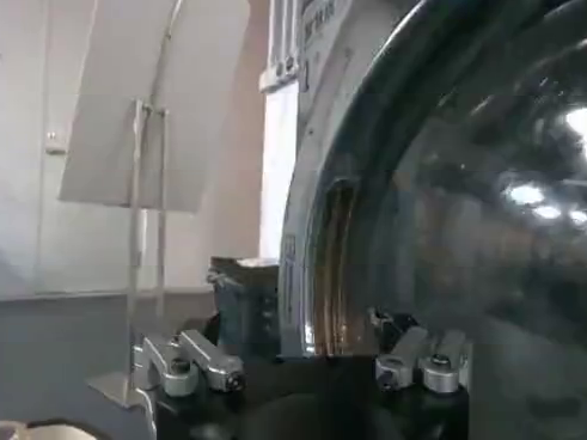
I want to know how far pixel (310, 85) is from the camera. Answer in centimeters. Answer: 46
Is pixel (144, 89) at less than 200 cm from the camera? Answer: yes
How far is pixel (120, 173) away from pixel (144, 89), in centimeters? Answer: 30
Tell me the distance from the camera to pixel (136, 122). Answer in centimeters. Answer: 131
